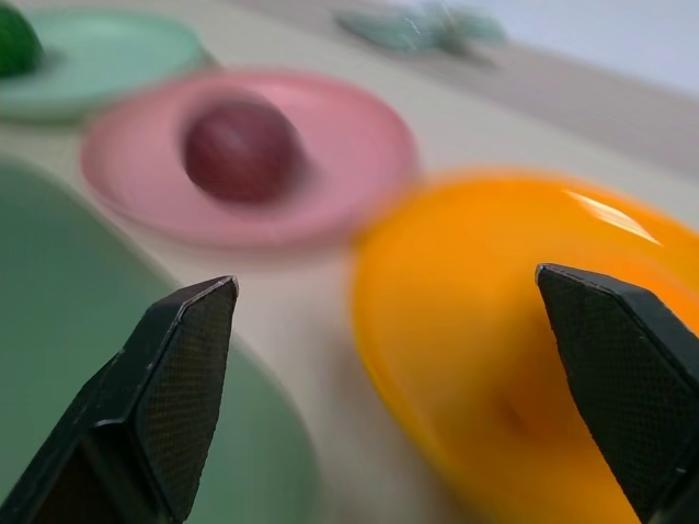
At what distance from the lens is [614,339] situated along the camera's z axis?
75mm

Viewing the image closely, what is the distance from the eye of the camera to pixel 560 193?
0.270 m

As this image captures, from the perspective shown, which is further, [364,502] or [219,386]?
[364,502]

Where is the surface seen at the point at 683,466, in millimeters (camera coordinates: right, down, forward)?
(47, 29, 61)

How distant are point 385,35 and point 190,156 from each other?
339 millimetres

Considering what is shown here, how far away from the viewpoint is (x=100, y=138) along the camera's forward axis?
0.266 metres

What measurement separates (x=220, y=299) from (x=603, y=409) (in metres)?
0.076

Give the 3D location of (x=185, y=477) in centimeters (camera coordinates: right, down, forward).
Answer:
(-2.7, 3.5, 6.9)

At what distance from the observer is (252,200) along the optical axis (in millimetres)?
239

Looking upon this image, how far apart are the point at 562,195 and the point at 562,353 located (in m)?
0.205

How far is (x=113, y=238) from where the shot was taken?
22.1 cm

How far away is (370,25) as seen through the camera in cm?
49.9

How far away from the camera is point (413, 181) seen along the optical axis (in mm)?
271

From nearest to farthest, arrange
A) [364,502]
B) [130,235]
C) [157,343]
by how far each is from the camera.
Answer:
1. [157,343]
2. [364,502]
3. [130,235]

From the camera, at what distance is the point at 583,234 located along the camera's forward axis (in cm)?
25.3

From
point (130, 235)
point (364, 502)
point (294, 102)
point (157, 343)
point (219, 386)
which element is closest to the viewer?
point (157, 343)

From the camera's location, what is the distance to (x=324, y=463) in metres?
0.151

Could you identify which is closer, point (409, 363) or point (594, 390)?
point (594, 390)

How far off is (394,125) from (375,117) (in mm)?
20

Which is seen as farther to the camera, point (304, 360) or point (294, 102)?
point (294, 102)

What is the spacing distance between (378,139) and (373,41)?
0.243 metres

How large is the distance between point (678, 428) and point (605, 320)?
0.068ft

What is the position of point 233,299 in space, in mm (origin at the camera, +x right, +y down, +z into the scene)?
(-27, 9, 99)
